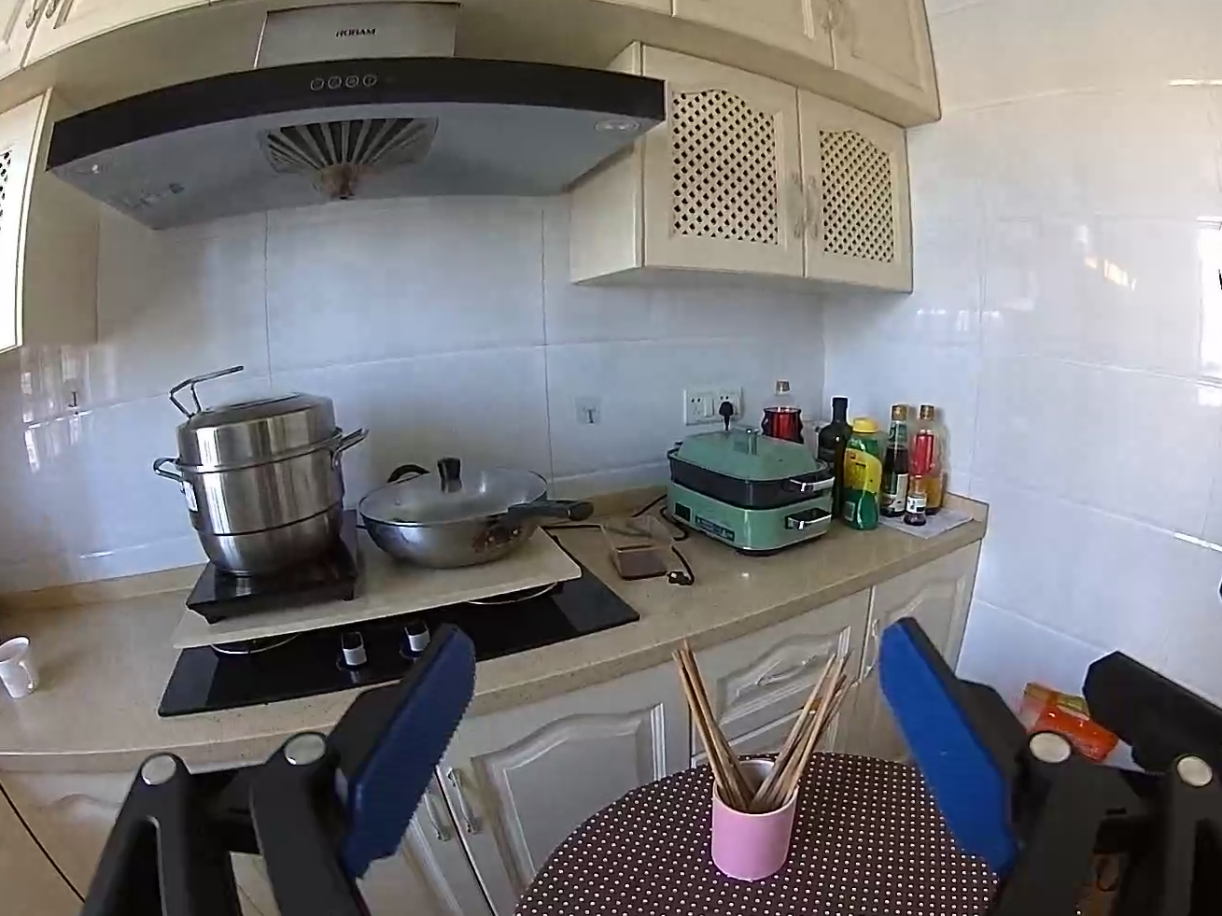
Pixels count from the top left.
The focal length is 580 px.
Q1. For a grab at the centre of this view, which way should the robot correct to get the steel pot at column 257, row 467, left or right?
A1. Left.

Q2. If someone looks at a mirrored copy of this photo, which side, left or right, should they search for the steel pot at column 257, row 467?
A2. Right.

